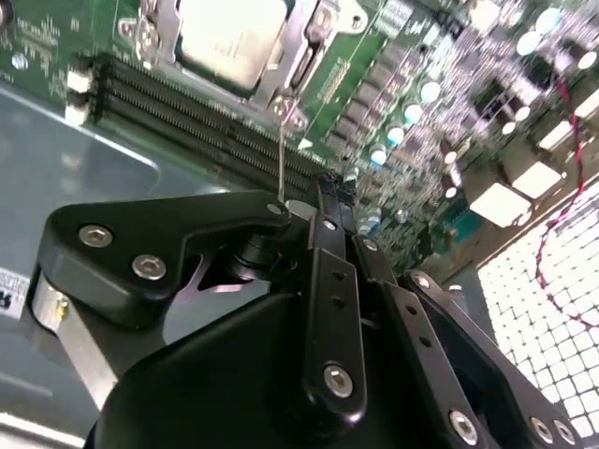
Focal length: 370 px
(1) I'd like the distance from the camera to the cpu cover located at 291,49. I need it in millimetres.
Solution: 167mm.
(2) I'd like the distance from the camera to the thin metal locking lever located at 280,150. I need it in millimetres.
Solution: 205mm.
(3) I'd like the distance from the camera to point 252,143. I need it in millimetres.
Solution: 208mm.
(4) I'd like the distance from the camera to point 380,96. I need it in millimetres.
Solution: 178mm.
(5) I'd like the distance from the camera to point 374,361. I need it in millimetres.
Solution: 81mm.
